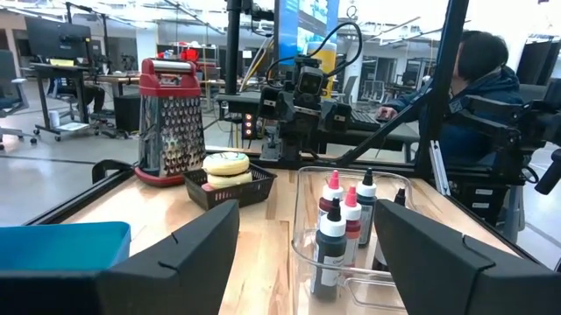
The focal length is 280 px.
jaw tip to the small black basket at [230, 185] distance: 407 mm
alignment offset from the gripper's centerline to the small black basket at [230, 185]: left 105 mm and down 159 mm
